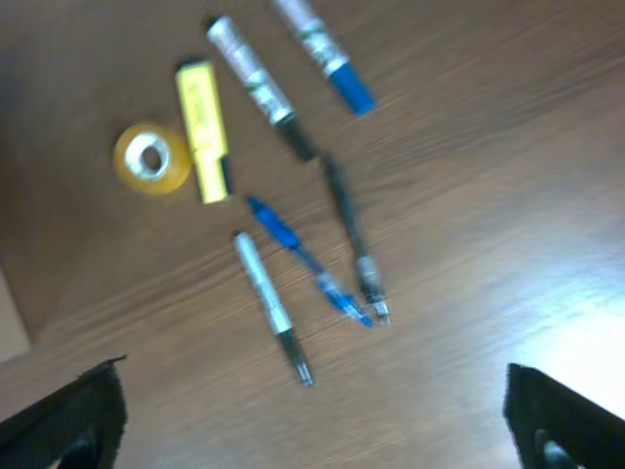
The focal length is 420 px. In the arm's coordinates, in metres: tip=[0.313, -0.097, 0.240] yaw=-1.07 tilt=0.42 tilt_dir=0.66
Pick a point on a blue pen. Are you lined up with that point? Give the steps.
Blue pen: pixel (341, 300)
Where the gripper would land: (342, 273)
Offset right in the image ≈ 0.000 m
Offset up in the image ≈ -0.021 m
Image right, in the arm's axes = (cos(yaw), sin(yaw)) = (cos(-1.07), sin(-1.07)) = (0.480, -0.877)
Image up, in the arm's axes = (-sin(yaw), cos(yaw)) = (0.877, 0.480)
Move = offset right × image right + offset up × image up = 0.000 × (0.480, -0.877) + (-0.021) × (0.877, 0.480) = (-0.018, -0.010) m
Target = tip + move = (0.313, -0.097) + (-0.018, -0.010) = (0.295, -0.107) m
Length of the move = √((-0.018)² + (-0.010)²) = 0.021 m
Lined up (within 0.02 m)? 0.021 ≥ 0.02, so no
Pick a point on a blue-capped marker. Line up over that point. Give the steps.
Blue-capped marker: pixel (320, 46)
Where the gripper would land: (342, 273)
Offset right in the image ≈ -0.018 m
Offset up in the image ≈ 0.180 m
Image right, in the arm's axes = (cos(yaw), sin(yaw)) = (cos(-1.07), sin(-1.07)) = (0.480, -0.877)
Image up, in the arm's axes = (-sin(yaw), cos(yaw)) = (0.877, 0.480)
Move = offset right × image right + offset up × image up = -0.018 × (0.480, -0.877) + 0.180 × (0.877, 0.480) = (0.149, 0.102) m
Target = tip + move = (0.313, -0.097) + (0.149, 0.102) = (0.462, 0.005) m
Length of the move = √(0.149² + 0.102²) = 0.181 m
Lined up before moving (within 0.02 m)? 0.181 ≥ 0.02, so no
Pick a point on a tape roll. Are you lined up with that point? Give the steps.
Tape roll: pixel (154, 164)
Where the gripper would land: (342, 273)
Offset right in the image ≈ -0.159 m
Offset up in the image ≈ 0.089 m
Image right, in the arm's axes = (cos(yaw), sin(yaw)) = (cos(-1.07), sin(-1.07)) = (0.480, -0.877)
Image up, in the arm's axes = (-sin(yaw), cos(yaw)) = (0.877, 0.480)
Move = offset right × image right + offset up × image up = -0.159 × (0.480, -0.877) + 0.089 × (0.877, 0.480) = (0.002, 0.182) m
Target = tip + move = (0.313, -0.097) + (0.002, 0.182) = (0.315, 0.085) m
Length of the move = √(0.002² + 0.182²) = 0.182 m
Lined up (within 0.02 m)? 0.182 ≥ 0.02, so no
